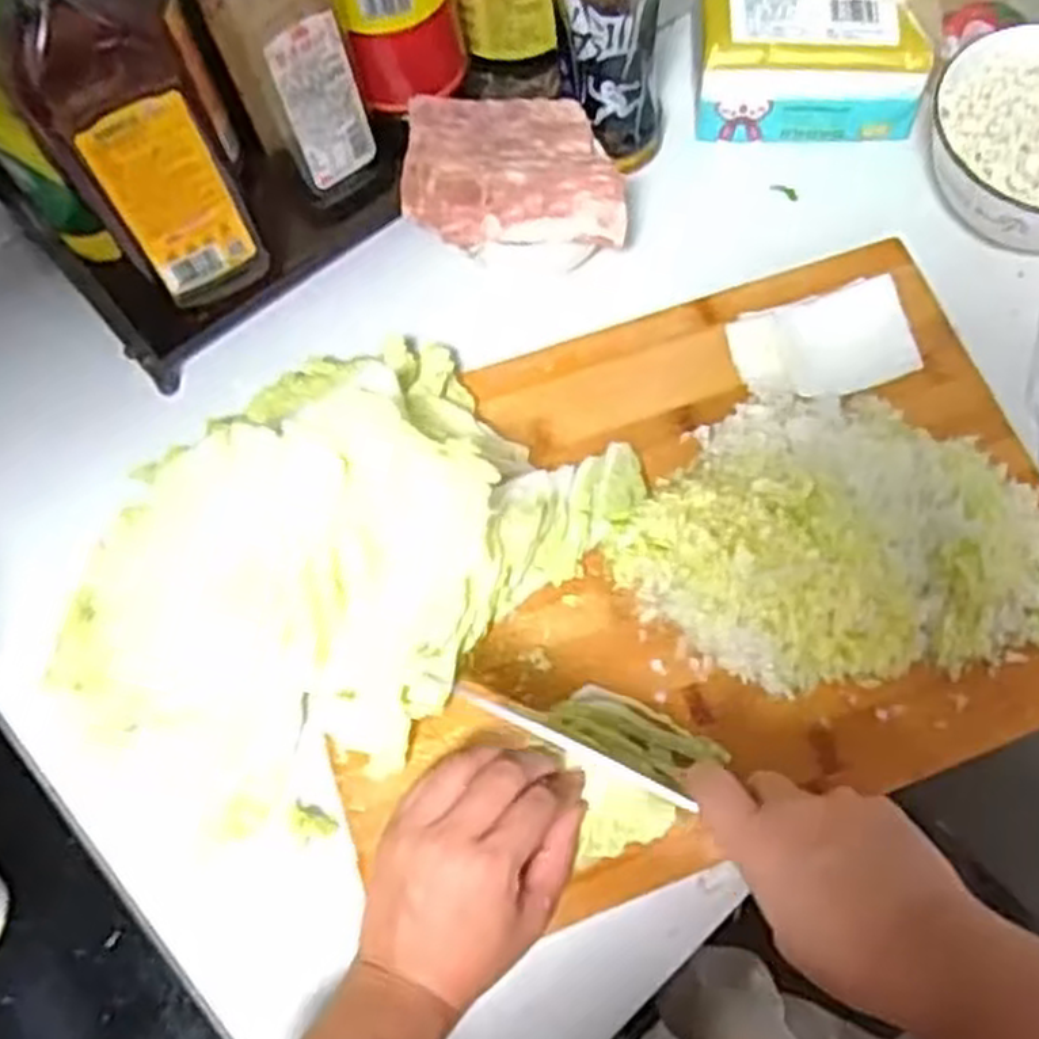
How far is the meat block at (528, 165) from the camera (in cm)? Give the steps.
Edges: (400, 179), (624, 179)
Actual size ~ 13.1 cm
Size in the image = 624 - 400 = 224 px
Focal length ~ 1060 px
Depth = focal length * actual size / size in the image = 1060 * 13.1 / 224 = 62.0 cm
